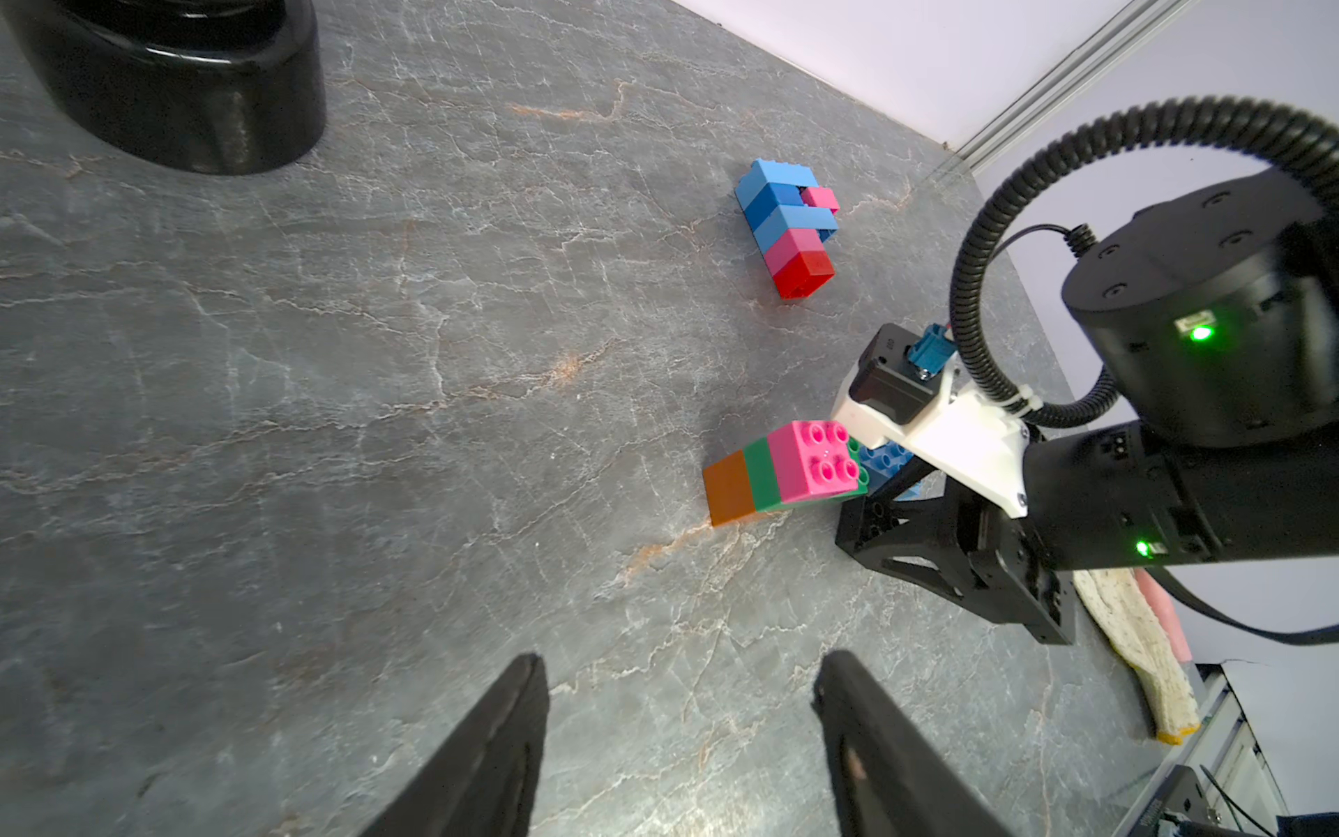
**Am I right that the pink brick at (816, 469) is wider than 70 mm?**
nope

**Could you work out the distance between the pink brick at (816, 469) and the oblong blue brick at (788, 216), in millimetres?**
Around 220 mm.

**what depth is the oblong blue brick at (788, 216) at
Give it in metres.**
The camera is 0.353 m from the oblong blue brick at (788, 216).

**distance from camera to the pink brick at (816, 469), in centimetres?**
Close to 20.5 cm.

